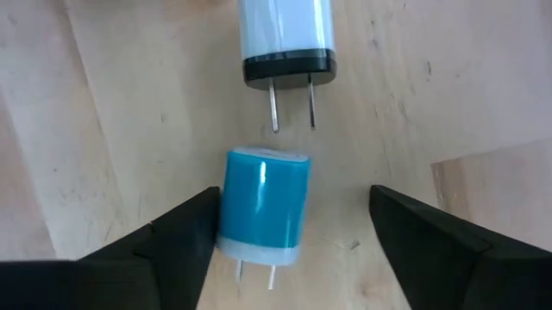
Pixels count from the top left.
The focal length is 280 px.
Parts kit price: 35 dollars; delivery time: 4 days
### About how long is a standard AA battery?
About 5 centimetres

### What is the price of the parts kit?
The parts kit costs 35 dollars.

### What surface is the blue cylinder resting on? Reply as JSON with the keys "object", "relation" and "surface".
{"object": "blue cylinder", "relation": "on", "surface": "wooden surface"}

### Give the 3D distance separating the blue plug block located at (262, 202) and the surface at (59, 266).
54 mm

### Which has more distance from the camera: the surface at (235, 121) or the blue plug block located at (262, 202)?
The surface at (235, 121)

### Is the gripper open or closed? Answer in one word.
Open

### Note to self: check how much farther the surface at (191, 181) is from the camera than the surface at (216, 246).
28 mm

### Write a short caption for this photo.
Two capacitor-like parts on wood

